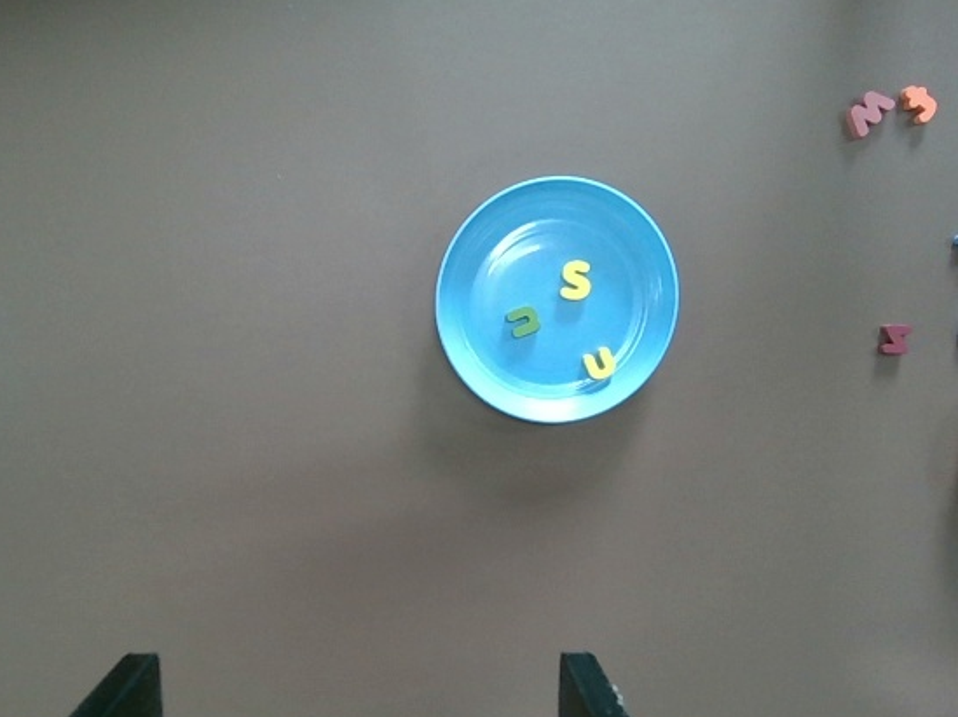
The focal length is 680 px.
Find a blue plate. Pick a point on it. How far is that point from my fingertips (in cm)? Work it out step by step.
Where the fingertips would meet: pixel (362, 667), depth ≈ 16.4 cm
Blue plate: pixel (557, 274), depth ≈ 55.9 cm
Ahead = object depth − fingertip depth = 55.9 − 16.4 = 39.5 cm
Right of the fingertips ≈ 13.6 cm
Down from the fingertips ≈ -17.6 cm
Total distance = √(ahead² + right² + down²) = √(39.5² + 13.6² + (-17.6)²) = 45.3 cm
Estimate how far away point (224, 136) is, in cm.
54.7
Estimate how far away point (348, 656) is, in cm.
61.9
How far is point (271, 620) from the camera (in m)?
0.61
